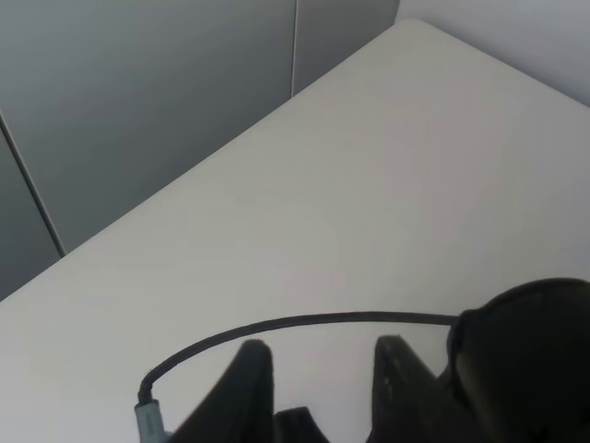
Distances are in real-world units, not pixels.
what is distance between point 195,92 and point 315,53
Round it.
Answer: It comes to 22cm.
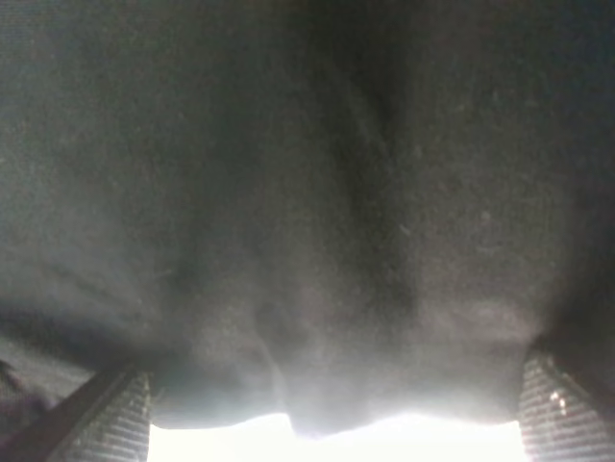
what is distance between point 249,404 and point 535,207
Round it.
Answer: It comes to 8cm.
